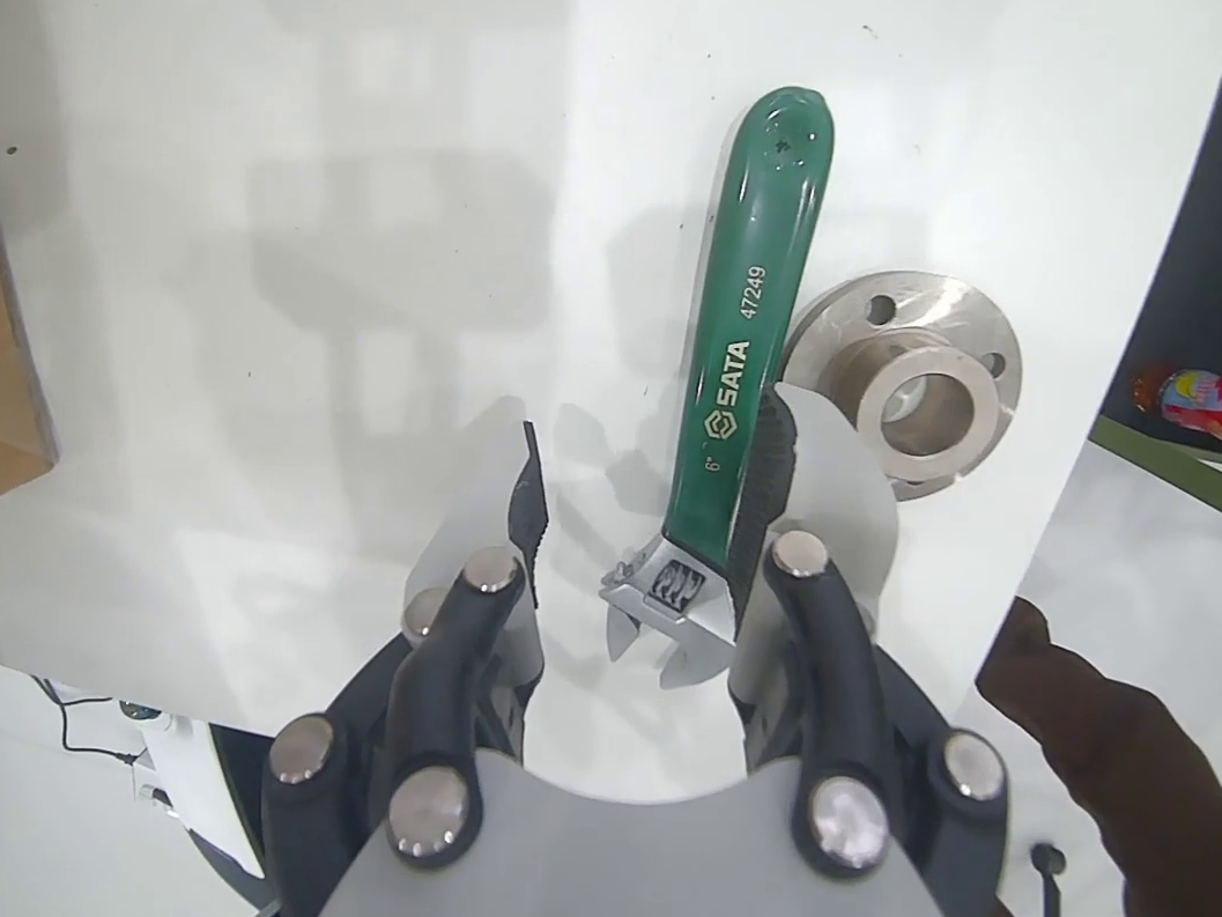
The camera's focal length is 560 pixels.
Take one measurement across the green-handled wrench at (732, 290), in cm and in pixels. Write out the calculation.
Real size: about 13.7 cm
Edge pixels: (664, 634), (772, 92)
Size in pixels = sqrt((772 - 664)^2 + (634 - 92)^2) = 553 px
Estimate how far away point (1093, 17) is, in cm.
11.0
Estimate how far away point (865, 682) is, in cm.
6.4
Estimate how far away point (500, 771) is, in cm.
6.1
